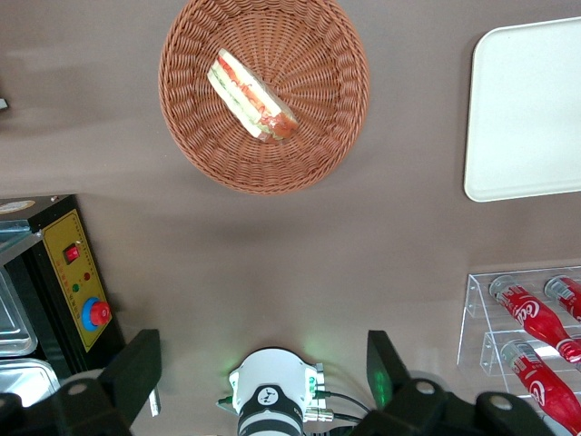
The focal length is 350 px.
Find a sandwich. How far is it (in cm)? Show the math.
Location: (251, 95)
Opposite edges: (233, 114), (264, 83)
Size in the image = √((264 − 233)² + (114 − 83)²) = 44 px
True size ≈ 5.5 cm
Distance = focal length × true size ÷ size in the image = 350 × 5.5 ÷ 44 = 43.8 cm
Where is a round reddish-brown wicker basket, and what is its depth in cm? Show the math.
Location: (196, 135)
Opposite edges: (160, 97), (369, 97)
Size in the image = 369 − 160 = 209 px
True size ≈ 29.2 cm
Distance = focal length × true size ÷ size in the image = 350 × 29.2 ÷ 209 = 48.9 cm
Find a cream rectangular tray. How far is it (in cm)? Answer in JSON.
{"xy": [527, 109], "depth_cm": 55.0}
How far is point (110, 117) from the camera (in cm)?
55.4
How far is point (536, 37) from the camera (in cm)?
51.0
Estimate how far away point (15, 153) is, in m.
0.577
